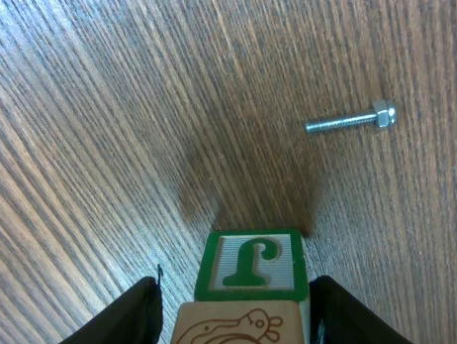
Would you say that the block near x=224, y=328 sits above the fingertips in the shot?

No.

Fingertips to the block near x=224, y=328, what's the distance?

Something like 2.3 centimetres.

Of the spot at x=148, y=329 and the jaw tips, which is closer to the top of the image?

The jaw tips are closer to the top edge than the spot at x=148, y=329.

